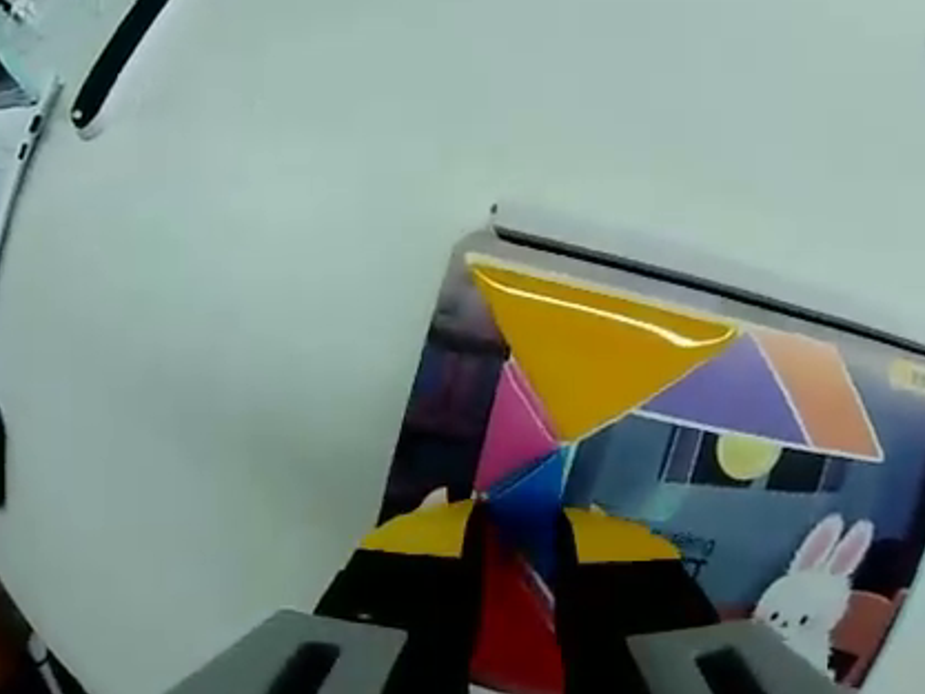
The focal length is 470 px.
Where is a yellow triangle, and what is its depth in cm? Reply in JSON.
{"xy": [593, 351], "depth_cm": 13.5}
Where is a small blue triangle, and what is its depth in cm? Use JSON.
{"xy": [524, 502], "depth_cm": 12.7}
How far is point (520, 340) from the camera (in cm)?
13.8
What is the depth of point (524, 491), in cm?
12.8
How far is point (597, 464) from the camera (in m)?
0.129
